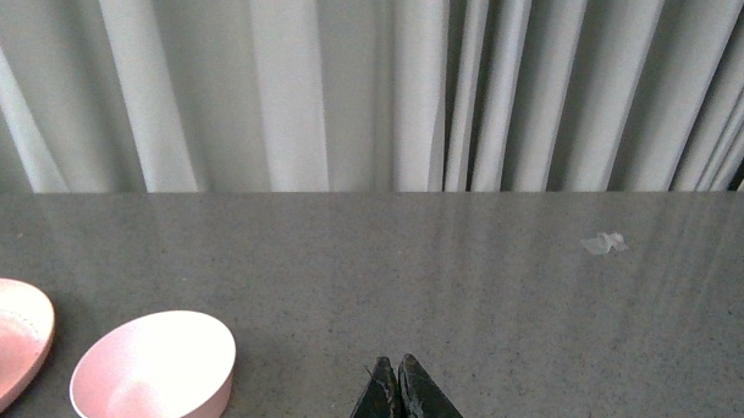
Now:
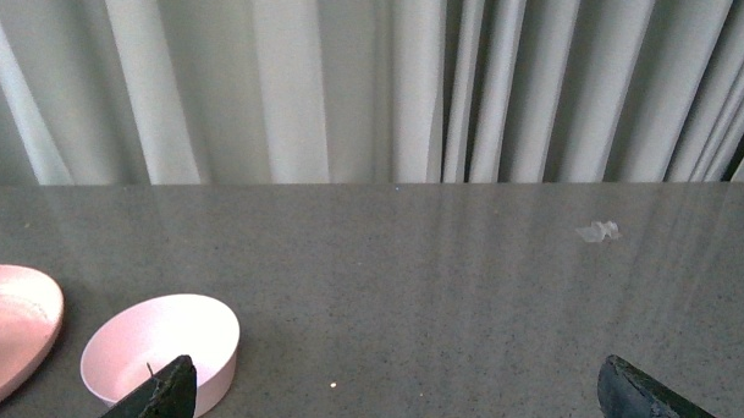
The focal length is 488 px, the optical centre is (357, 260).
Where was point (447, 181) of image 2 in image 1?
[449, 190]
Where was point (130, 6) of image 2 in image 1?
[125, 12]
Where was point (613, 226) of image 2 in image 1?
[619, 238]
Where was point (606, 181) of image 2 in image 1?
[611, 190]
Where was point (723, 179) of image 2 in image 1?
[730, 188]
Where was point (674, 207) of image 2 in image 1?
[680, 217]
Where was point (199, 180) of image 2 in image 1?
[197, 188]
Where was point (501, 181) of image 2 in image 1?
[504, 190]
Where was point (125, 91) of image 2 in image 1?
[121, 97]
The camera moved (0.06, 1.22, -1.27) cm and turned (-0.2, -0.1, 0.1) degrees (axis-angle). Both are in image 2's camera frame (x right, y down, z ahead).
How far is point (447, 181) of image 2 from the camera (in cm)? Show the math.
In image 1: (449, 190)
Lens distortion: small
Corrected for the turn = (449, 190) rotated by (0.2, 0.1, -0.1) degrees = (450, 188)
Disparity in y = 188 − 181 = 7 px, too small to triangulate
Depth ≈ 71.9 cm
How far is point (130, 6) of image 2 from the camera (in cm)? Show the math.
In image 1: (125, 12)
Lens distortion: small
Corrected for the turn = (125, 12) rotated by (0.2, 0.1, -0.1) degrees = (125, 10)
Disparity in x = 125 − 130 = -5 px, too small to triangulate
Depth ≈ 58.0 cm
